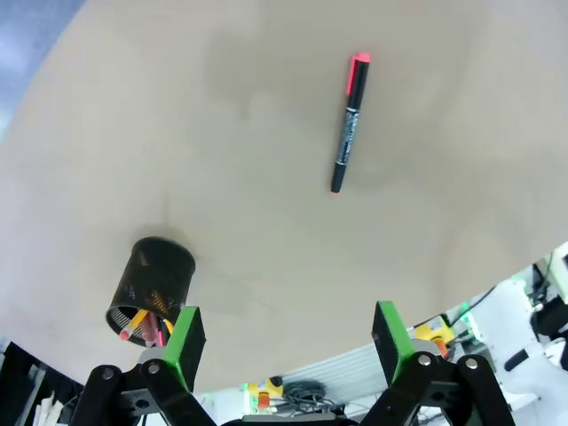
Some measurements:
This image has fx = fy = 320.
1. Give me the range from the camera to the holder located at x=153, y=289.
299 mm
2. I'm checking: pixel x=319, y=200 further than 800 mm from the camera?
No
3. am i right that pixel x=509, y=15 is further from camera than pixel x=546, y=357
No
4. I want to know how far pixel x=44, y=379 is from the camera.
1362 mm
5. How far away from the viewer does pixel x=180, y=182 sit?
306 mm
